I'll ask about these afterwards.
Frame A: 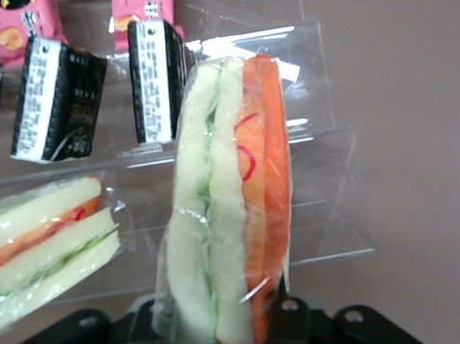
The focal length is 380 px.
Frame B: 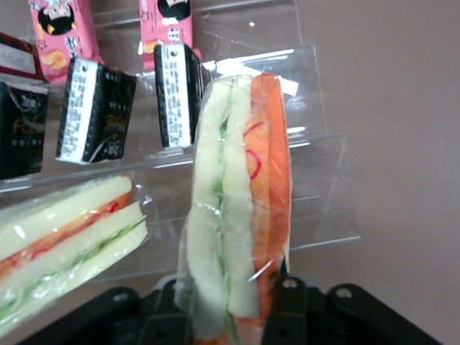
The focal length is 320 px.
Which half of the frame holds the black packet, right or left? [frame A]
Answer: left
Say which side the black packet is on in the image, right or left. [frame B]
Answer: left
